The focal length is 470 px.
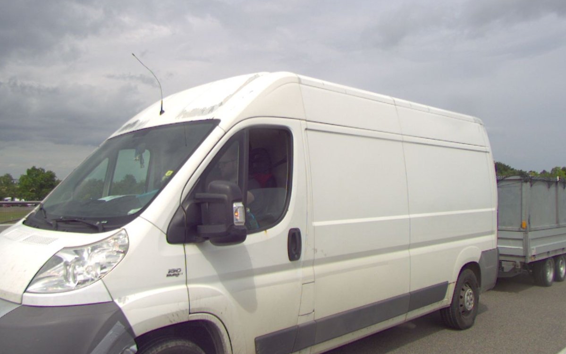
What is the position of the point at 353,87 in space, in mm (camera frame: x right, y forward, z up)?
(596, 4163, 734)

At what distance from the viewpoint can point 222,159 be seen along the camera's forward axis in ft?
10.1

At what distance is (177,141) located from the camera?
4.73m

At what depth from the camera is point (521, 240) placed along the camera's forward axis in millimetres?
7619

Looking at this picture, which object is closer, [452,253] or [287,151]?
[287,151]

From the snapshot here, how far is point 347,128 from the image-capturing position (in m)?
3.95

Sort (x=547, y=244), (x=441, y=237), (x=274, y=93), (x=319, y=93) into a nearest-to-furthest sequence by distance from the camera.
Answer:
(x=274, y=93) → (x=319, y=93) → (x=441, y=237) → (x=547, y=244)

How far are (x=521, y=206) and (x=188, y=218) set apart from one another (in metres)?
6.40

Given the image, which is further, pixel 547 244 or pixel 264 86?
pixel 547 244

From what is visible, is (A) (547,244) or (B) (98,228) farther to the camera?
(A) (547,244)

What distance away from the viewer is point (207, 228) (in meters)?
2.85

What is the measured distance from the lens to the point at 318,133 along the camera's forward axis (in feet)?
12.0

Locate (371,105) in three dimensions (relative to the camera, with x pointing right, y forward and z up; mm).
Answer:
(769, 4328, 613)

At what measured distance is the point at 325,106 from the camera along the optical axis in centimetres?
380

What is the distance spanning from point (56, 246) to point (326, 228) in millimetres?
1955

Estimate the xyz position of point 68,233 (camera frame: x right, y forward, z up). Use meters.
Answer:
(-1.55, 3.21, -0.39)

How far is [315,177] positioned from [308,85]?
27.5 inches

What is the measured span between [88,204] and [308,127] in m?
1.93

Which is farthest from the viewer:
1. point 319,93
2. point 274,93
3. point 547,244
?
point 547,244

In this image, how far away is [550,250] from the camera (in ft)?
24.6

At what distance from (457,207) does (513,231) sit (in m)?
2.95

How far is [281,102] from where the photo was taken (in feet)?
11.4

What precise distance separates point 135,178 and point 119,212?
56.5 inches
